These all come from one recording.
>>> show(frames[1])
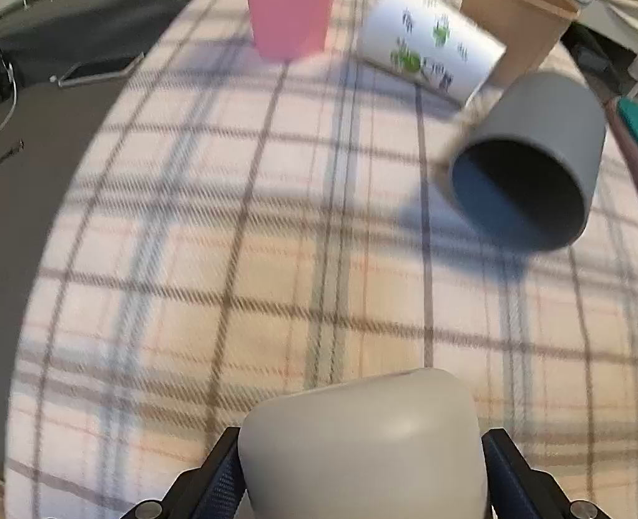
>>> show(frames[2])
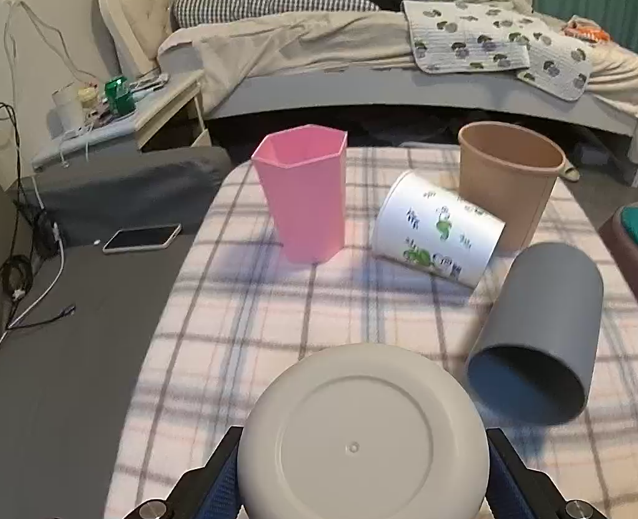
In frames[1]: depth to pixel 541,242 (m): 0.177
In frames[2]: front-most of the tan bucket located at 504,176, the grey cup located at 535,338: grey cup
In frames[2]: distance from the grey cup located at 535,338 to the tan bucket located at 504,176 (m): 0.144
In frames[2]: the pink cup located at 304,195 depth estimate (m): 0.265
